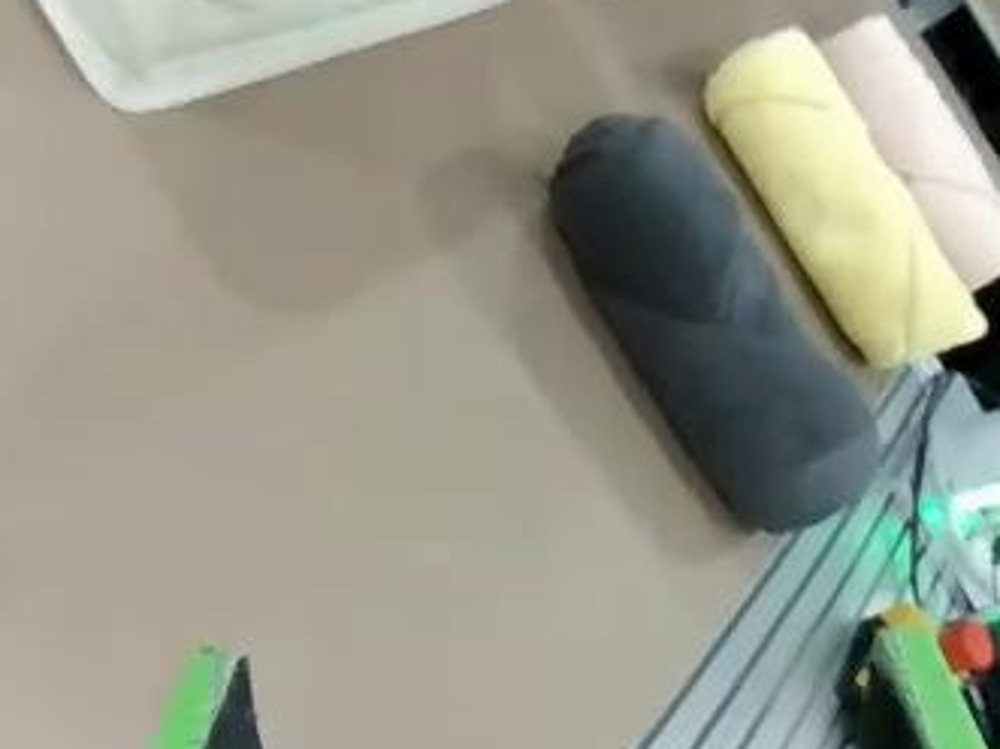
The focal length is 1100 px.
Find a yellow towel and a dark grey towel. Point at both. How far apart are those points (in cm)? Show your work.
Yellow towel: pixel (853, 225), depth ~ 62.2 cm
Dark grey towel: pixel (771, 421), depth ~ 47.0 cm
Difference across the image ~ 13.4 cm
Depth difference = 62.2 - 47.0 = 15.2 cm
Distance = sqrt(difference across the image**2 + depth difference**2) = sqrt(13.4**2 + 15.2**2) = 20.3 cm
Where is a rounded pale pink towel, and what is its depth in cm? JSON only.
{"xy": [919, 134], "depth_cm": 74.3}
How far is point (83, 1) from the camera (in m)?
0.359
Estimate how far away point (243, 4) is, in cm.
35.2
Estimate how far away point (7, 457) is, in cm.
29.9
